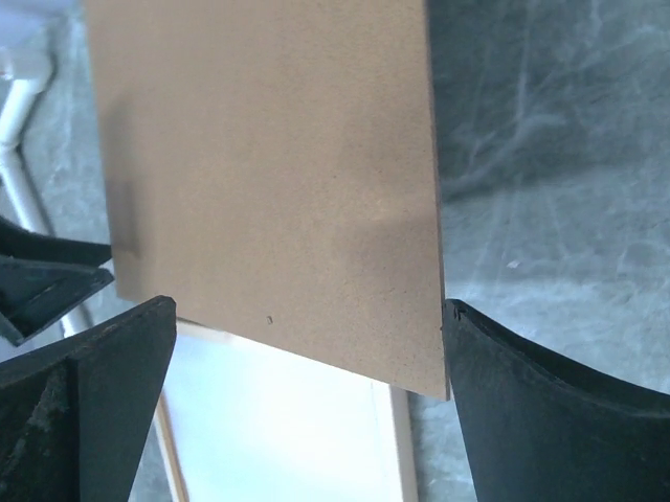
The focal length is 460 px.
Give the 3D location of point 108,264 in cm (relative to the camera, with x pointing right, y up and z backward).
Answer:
(-24.1, -1.4, -47.4)

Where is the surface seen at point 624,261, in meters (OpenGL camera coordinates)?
(0.139, -0.005, -0.221)

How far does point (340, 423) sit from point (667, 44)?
31.6 centimetres

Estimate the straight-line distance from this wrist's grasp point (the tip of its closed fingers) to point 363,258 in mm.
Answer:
41

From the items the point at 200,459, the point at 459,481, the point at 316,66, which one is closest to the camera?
the point at 316,66

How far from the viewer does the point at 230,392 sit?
1.475ft

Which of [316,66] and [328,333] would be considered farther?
[328,333]

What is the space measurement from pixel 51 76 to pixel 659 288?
60.3 centimetres

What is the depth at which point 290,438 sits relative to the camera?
1.349 feet

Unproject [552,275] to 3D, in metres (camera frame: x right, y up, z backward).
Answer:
(0.114, -0.013, -0.241)

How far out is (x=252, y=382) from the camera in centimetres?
42.4

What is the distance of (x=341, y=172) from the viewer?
181 millimetres

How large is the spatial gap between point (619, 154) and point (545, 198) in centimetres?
3.7

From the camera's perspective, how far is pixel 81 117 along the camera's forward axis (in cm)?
49.3

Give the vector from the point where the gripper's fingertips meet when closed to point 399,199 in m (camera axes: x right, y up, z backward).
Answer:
(0.033, 0.037, -0.015)

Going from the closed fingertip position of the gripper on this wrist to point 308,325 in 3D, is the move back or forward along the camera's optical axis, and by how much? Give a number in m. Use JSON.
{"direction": "forward", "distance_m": 0.064}

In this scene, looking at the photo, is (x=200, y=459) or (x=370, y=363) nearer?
(x=370, y=363)

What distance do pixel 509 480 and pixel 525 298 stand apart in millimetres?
175

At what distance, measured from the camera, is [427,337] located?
0.529ft

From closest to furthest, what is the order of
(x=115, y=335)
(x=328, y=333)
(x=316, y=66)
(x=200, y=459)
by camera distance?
(x=115, y=335)
(x=316, y=66)
(x=328, y=333)
(x=200, y=459)

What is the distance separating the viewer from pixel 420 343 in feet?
0.537

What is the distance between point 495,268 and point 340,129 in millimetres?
133

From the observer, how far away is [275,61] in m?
0.200

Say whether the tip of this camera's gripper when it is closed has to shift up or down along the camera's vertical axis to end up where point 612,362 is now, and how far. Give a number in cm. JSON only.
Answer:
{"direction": "down", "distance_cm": 3.9}

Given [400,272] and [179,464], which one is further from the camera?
[179,464]

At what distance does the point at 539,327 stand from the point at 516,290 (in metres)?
0.024

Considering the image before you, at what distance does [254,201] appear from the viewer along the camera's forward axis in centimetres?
22.8
